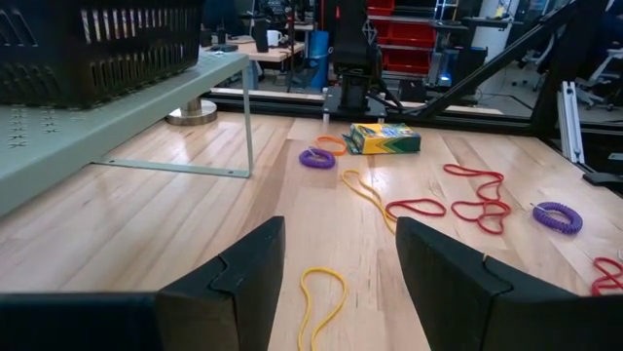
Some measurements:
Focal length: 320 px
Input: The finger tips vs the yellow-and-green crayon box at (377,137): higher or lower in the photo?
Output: lower
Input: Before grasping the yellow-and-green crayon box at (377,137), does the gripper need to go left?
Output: no
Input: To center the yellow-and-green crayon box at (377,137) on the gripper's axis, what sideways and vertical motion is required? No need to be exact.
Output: 3 inches right, 2 inches down
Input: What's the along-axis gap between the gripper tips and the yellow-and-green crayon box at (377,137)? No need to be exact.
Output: 15 inches
